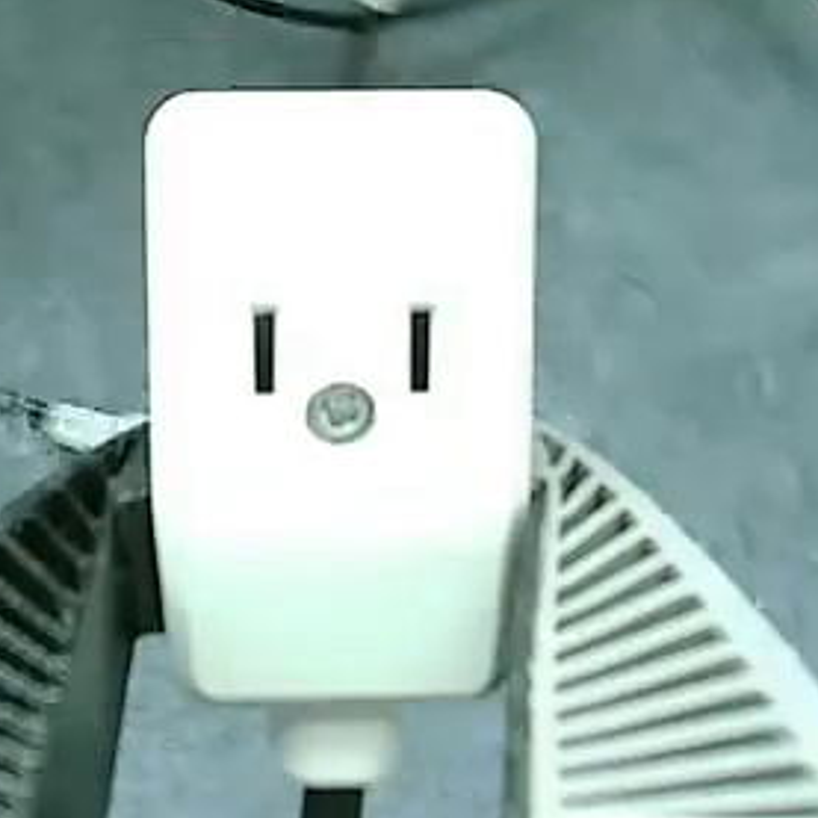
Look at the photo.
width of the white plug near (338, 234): 32 millimeters.
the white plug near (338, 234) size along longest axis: 63 millimeters.
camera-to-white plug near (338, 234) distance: 110 millimeters.
